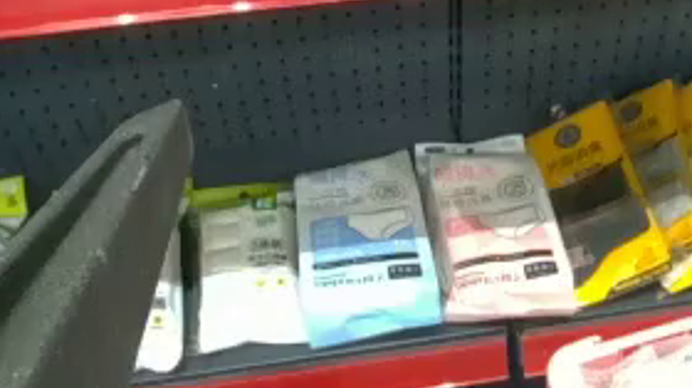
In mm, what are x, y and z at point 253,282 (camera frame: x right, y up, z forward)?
(-82, -80, 753)

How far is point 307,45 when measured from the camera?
2.655 feet

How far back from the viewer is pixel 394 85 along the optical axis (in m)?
0.851

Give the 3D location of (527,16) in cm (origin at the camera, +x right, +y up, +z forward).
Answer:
(18.6, 18.2, 80.0)

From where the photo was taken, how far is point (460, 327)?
70.1cm

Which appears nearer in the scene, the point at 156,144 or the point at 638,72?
the point at 156,144

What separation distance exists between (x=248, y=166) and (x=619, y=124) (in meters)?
0.406

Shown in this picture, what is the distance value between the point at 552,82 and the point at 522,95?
3.5cm

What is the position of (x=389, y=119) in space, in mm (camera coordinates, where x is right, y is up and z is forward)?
(49, 82, 883)

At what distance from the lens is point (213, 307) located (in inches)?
29.26

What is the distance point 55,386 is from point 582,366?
0.390m

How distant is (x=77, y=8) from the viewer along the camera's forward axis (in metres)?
0.425

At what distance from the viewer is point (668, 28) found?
819mm

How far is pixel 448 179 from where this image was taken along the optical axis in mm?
782

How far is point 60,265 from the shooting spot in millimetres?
95

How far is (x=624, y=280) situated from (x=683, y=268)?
52 millimetres

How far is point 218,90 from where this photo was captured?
0.839 metres

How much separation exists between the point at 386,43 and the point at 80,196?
0.729m

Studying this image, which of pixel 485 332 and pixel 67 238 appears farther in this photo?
pixel 485 332

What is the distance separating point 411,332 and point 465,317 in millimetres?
50

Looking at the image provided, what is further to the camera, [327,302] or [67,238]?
[327,302]
